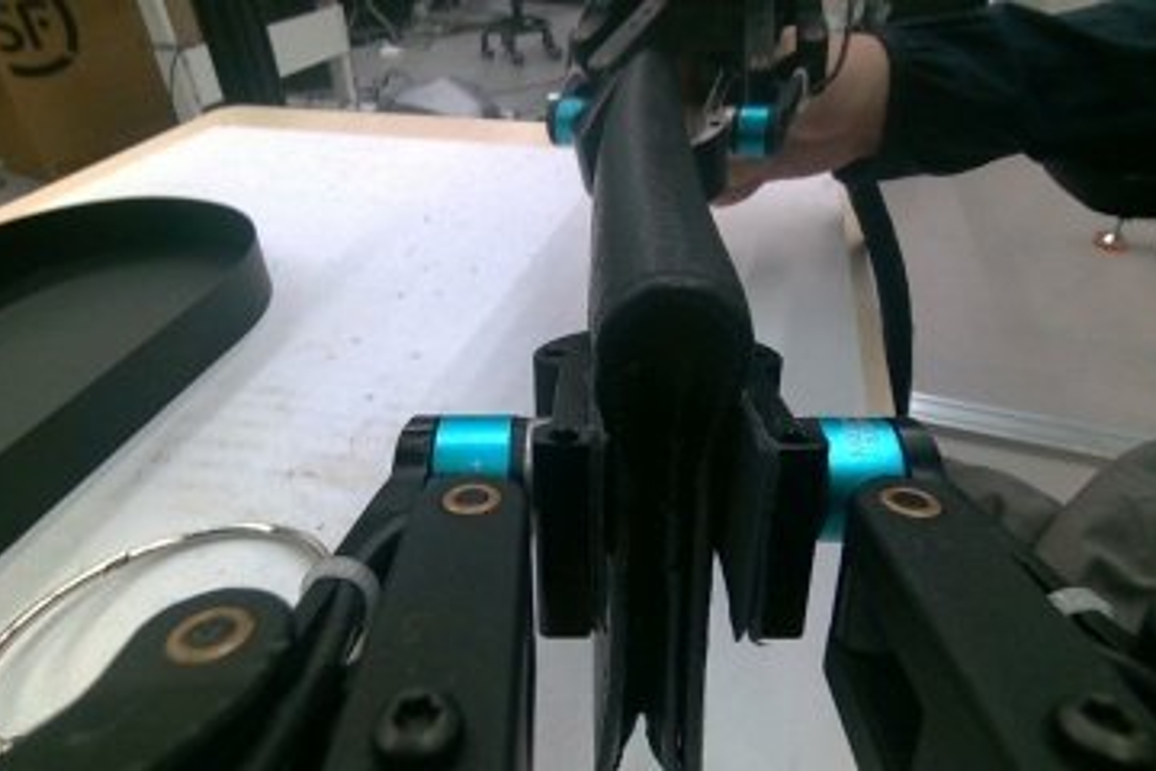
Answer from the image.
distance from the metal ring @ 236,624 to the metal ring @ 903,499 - 77 millimeters
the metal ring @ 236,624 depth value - 68 millimeters
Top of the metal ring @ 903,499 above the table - 114 millimeters
